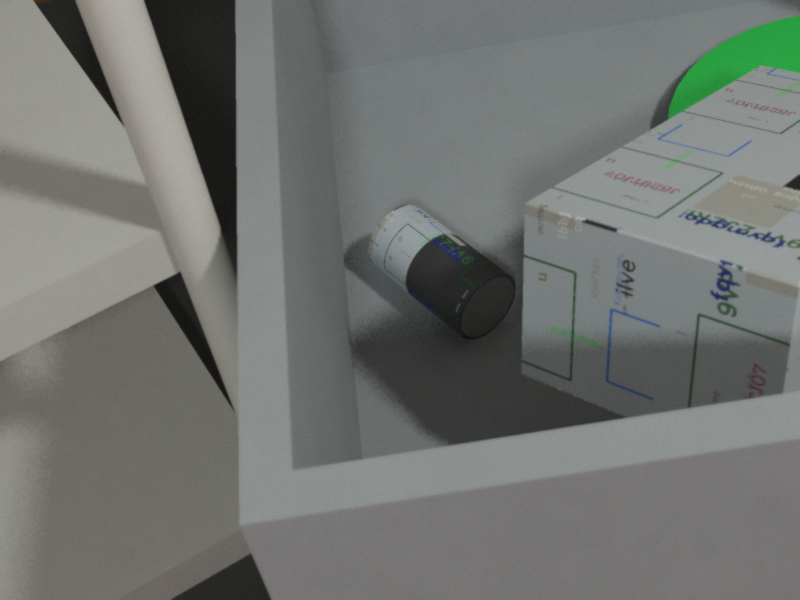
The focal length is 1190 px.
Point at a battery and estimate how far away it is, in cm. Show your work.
Location: (442, 271)
Edge pixels: (378, 224), (503, 318)
Size in the image = sqrt((503 - 378)^2 + (318 - 224)^2) = 156 px
Physical size: about 6.8 cm
Distance from the camera = focal length * physical size / size in the image = 1190 * 6.8 / 156 = 51.9 cm
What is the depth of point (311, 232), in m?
0.414
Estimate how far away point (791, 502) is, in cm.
28.2
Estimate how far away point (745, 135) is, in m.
0.423
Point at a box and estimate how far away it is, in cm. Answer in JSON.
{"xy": [674, 260], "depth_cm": 35.2}
